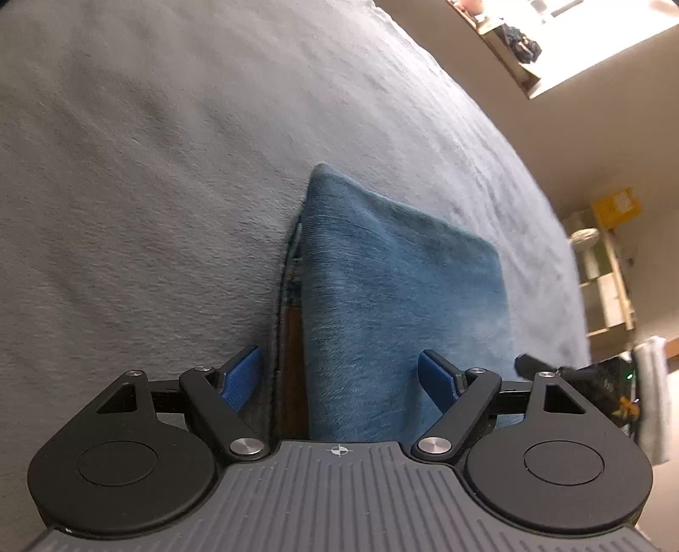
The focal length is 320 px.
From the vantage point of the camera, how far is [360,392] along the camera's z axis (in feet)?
0.469

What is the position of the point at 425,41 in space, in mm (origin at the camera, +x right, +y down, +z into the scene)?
(382, -1058, 1085)

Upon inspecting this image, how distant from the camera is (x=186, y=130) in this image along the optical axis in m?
0.168

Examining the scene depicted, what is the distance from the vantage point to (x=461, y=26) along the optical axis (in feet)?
3.213

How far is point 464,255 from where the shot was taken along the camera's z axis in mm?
249

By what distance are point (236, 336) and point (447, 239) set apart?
16.9 cm

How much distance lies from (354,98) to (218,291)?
259mm

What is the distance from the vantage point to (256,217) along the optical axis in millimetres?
184

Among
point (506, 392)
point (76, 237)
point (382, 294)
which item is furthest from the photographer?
point (382, 294)

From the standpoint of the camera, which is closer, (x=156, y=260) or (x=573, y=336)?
(x=156, y=260)

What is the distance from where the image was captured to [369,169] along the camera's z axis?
0.879ft

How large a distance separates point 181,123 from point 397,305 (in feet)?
0.582

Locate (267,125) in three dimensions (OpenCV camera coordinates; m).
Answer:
(-0.054, -0.113, 0.212)

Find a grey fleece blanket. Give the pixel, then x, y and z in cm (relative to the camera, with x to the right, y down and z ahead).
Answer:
[149, 191], at (-10.3, -4.7, 14.4)

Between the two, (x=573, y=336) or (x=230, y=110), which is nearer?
(x=230, y=110)

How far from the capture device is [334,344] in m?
0.143

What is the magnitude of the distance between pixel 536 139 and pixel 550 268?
1.119 metres

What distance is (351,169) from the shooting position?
25.3cm
